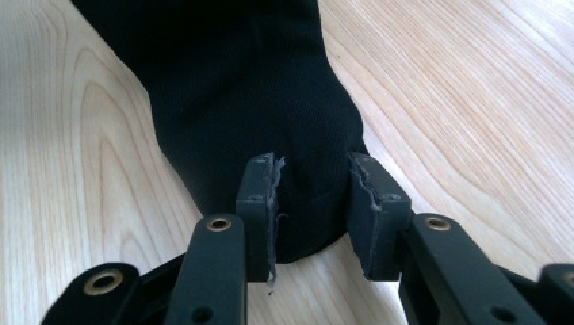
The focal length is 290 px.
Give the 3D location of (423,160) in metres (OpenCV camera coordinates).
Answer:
(0.055, -0.001, 0.118)

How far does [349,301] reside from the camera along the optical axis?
98 mm

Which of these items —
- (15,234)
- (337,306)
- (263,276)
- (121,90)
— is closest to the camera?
(263,276)

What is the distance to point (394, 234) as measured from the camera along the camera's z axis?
2.75 inches

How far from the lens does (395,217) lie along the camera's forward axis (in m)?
0.07

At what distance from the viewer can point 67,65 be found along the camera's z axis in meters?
0.16

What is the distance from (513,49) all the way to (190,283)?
172 mm

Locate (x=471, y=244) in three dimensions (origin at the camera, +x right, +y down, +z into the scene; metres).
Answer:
(0.039, 0.017, 0.060)

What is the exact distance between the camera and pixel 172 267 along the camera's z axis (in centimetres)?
6.4

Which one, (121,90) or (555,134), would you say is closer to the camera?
(555,134)

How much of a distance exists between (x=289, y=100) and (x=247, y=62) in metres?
0.03

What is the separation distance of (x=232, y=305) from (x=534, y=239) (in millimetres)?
110

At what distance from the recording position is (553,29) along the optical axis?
0.472 ft

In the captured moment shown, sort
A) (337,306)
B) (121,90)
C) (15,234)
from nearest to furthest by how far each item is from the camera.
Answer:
(337,306) → (15,234) → (121,90)

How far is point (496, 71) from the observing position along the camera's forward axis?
0.14 m

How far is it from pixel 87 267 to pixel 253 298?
0.213ft

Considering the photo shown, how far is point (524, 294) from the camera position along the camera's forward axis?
0.06 meters

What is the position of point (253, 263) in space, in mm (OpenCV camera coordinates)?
(-8, 25, 73)

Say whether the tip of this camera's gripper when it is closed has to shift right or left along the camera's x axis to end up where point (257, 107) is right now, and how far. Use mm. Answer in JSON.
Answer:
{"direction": "left", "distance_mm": 20}

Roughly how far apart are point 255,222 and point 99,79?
0.14 metres

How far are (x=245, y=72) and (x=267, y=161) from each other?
5.9 cm

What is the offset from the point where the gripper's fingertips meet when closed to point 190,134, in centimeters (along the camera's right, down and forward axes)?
(-4.9, -2.0, 1.1)

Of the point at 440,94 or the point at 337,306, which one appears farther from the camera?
the point at 440,94

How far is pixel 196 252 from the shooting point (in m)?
0.06

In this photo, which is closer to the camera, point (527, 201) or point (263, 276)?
point (263, 276)

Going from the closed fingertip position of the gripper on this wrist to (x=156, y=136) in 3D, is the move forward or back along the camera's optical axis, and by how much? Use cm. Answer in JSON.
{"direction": "forward", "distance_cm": 1.8}

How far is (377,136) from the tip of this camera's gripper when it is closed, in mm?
38
